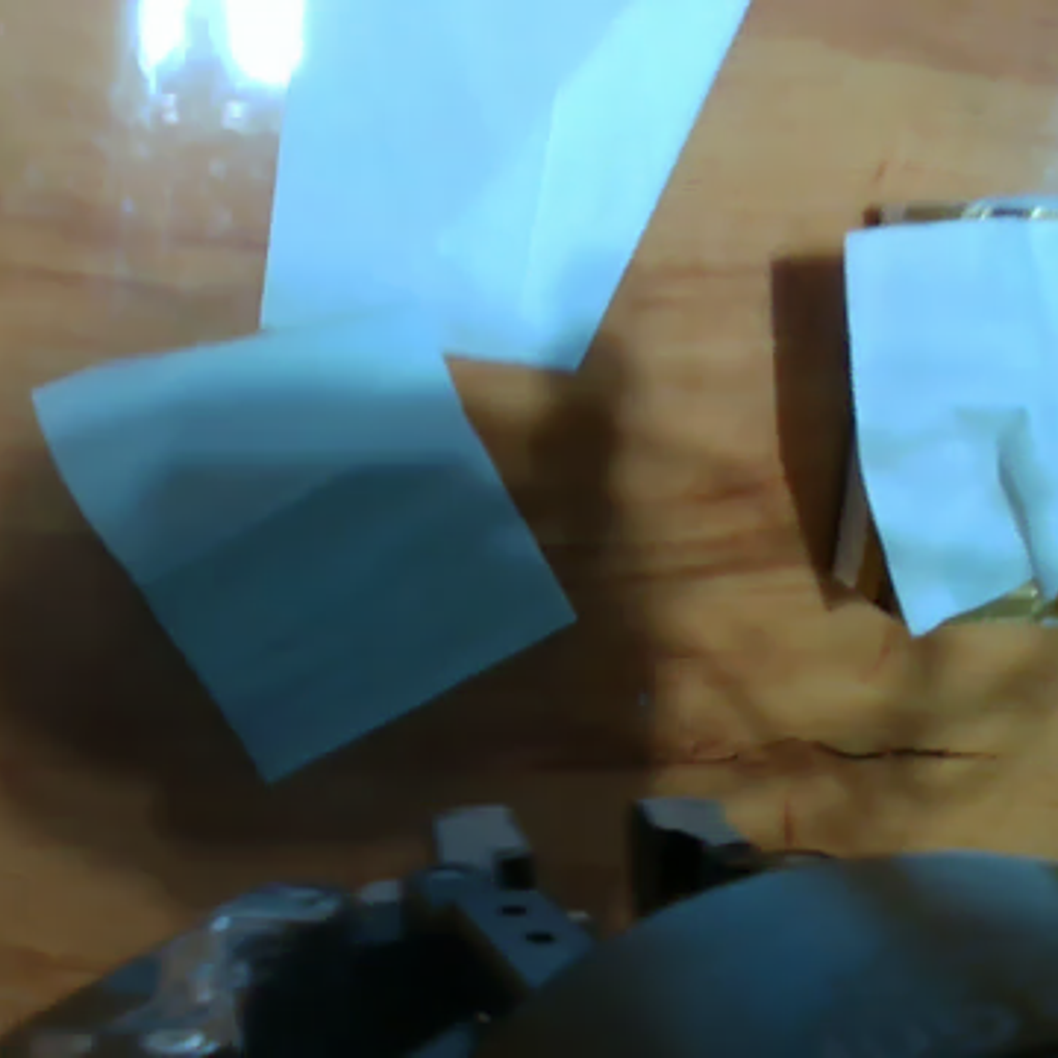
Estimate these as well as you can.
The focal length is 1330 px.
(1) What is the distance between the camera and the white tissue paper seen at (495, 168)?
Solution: 0.39m
